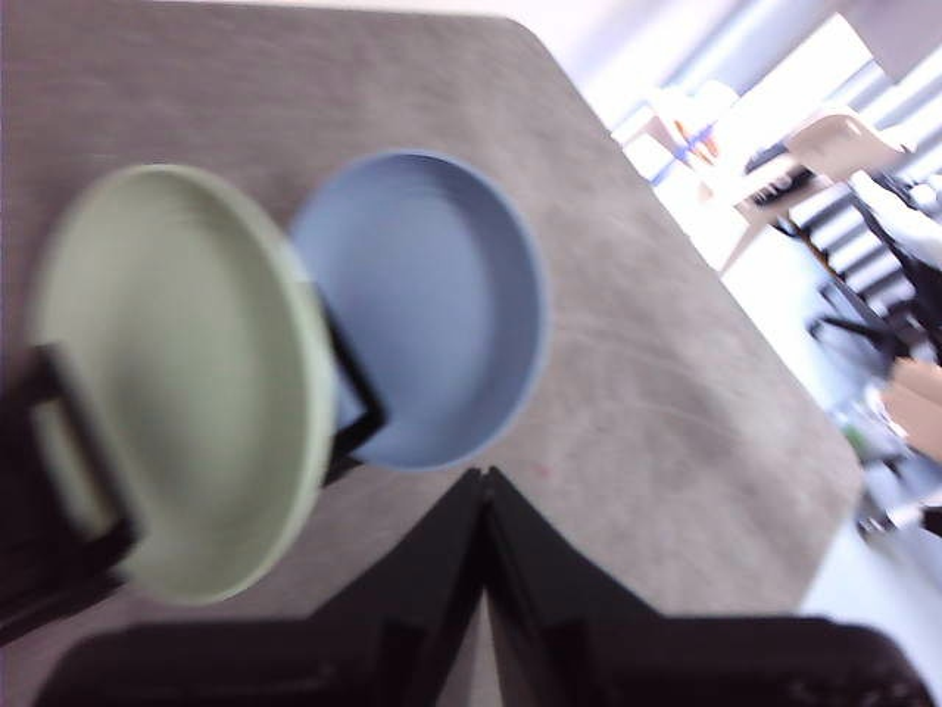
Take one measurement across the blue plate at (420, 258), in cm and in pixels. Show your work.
True size ≈ 18.9 cm
Edge pixels: (387, 153), (475, 451)
Apparent size = √((475 − 387)² + (451 − 153)²) = 311 px
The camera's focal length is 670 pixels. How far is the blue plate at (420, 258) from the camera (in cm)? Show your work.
Distance from the camera = focal length × true size ÷ apparent size = 670 × 18.9 ÷ 311 = 40.7 cm
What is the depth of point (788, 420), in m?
0.789
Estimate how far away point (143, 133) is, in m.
0.509
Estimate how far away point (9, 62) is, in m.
0.483
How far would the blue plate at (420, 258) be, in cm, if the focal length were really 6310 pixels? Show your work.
Distance from the camera = focal length × true size ÷ apparent size = 6310 × 18.9 ÷ 311 = 383.5 cm
